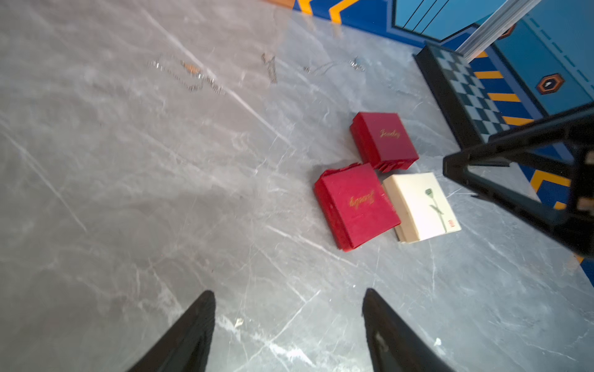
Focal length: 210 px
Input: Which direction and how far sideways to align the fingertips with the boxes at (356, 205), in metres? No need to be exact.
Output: right 0.08
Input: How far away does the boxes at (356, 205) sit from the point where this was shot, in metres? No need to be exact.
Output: 0.25
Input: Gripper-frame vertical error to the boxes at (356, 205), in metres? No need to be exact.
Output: down 0.05
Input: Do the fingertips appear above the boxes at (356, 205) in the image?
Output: no
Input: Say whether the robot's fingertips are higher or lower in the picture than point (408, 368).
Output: higher
